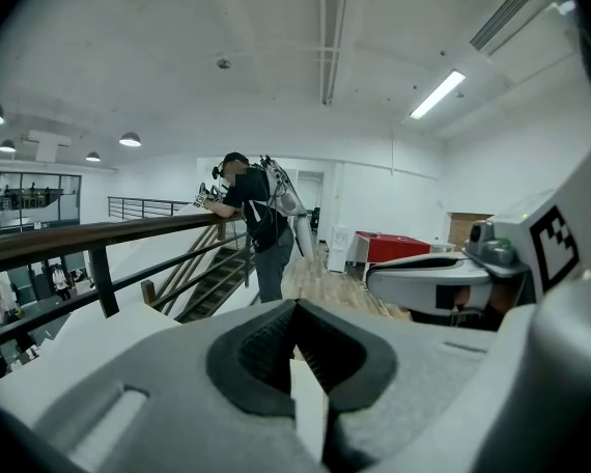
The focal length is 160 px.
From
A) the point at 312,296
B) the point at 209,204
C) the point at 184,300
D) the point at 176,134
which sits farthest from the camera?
the point at 176,134

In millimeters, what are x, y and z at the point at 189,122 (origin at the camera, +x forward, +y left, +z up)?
(3021, 2808, 2930)

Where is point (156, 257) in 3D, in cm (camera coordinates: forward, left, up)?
(189.3, 208.9, -35.2)

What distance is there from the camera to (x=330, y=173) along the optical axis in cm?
463.8

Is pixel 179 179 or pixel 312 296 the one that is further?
pixel 179 179

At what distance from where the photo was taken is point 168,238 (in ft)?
7.025

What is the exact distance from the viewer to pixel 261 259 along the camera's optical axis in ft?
3.383

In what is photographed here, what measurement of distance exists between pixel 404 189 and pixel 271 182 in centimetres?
328.0

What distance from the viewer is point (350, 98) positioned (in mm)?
2452

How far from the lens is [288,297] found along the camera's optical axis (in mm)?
1965

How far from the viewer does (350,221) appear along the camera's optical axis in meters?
3.149

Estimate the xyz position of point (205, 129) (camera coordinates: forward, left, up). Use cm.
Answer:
(305.0, 224.0, 262.8)

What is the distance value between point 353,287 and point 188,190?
4.573 metres

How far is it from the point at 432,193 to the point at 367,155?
5.998ft

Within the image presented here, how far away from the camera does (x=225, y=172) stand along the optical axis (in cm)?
102.7

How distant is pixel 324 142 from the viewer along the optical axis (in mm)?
2900

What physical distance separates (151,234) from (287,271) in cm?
236.1

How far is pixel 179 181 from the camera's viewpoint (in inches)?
143.55

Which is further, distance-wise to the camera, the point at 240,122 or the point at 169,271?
the point at 240,122

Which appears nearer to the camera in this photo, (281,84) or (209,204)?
(209,204)

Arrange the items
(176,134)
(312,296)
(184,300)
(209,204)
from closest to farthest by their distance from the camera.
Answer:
(209,204)
(312,296)
(184,300)
(176,134)

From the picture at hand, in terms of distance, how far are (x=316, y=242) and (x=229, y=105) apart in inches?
185.88

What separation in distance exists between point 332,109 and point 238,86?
2.158 metres
